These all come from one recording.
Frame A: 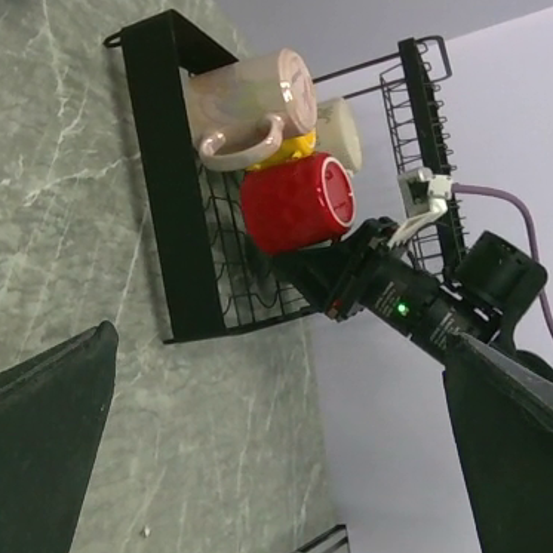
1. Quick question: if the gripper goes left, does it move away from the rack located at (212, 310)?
No.
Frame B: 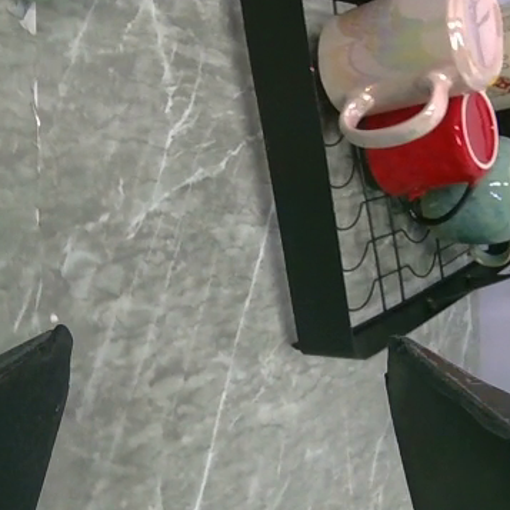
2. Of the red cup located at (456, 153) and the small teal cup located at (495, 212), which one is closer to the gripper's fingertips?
red cup
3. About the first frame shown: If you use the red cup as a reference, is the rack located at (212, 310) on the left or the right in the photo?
left
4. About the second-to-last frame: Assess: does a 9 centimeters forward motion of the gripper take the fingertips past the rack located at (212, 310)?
No.
